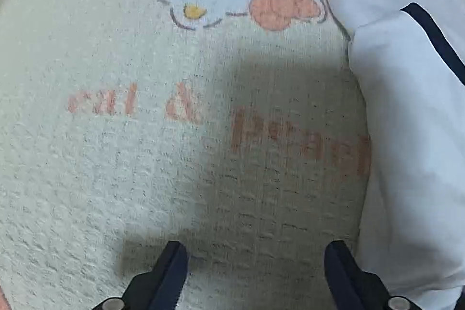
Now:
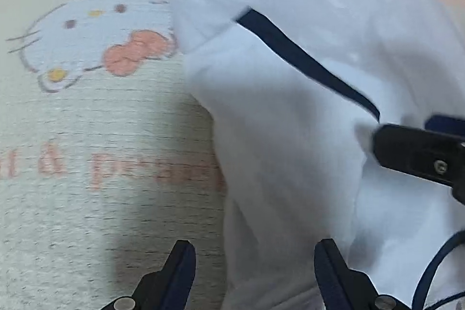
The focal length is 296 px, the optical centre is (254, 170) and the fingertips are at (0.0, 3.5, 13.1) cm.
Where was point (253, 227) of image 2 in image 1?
[391, 219]
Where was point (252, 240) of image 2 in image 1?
[388, 231]
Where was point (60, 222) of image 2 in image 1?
[187, 174]
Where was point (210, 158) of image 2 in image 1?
[357, 139]
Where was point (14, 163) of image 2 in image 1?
[134, 98]
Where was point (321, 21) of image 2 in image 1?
[454, 25]
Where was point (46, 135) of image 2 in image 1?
[178, 75]
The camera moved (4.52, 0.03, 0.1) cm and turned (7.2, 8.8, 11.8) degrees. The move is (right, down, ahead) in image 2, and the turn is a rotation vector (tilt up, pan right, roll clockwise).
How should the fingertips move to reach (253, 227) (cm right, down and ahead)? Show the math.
Same point in image 1: (391, 219)
Lens distortion: too large to triangulate
Depth ~ 12.4 cm
Right of the camera = (x - centre x) * depth / focal length = (253 - 254) * 12.4 / 296 = 0.0 cm
Down from the camera = (y - centre y) * depth / focal length = (227 - 170) * 12.4 / 296 = 2.4 cm
From the fingertips = (right, down, depth) - fingertips = (0.0, 2.4, 12.4) - (0.0, 3.5, 13.1) = (0.0, -1.1, -0.7) cm
Is that point where the fingertips would close? maybe
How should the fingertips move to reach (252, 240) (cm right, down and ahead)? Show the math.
Same point in image 1: (388, 231)
Lens distortion: too large to triangulate
Depth ~ 12.2 cm
Right of the camera = (x - centre x) * depth / focal length = (252 - 254) * 12.2 / 296 = -0.1 cm
Down from the camera = (y - centre y) * depth / focal length = (240 - 170) * 12.2 / 296 = 2.9 cm
From the fingertips = (right, down, depth) - fingertips = (-0.1, 2.9, 12.2) - (0.0, 3.5, 13.1) = (-0.1, -0.6, -0.9) cm
Is that point where the fingertips would close? yes
